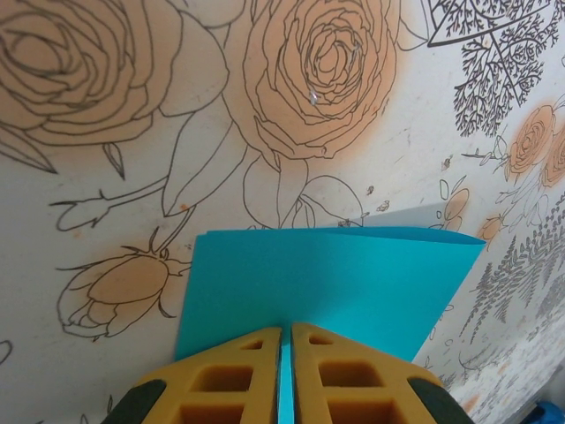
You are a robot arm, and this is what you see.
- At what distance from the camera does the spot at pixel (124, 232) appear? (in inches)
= 2
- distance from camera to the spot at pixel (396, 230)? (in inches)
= 4
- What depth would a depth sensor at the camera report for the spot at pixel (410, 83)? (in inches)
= 3
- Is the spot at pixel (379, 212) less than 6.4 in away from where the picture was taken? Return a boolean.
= true
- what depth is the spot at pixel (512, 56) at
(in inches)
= 4
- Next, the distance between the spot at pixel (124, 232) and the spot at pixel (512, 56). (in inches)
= 4
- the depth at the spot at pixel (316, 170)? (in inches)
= 3
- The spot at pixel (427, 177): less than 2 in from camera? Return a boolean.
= false
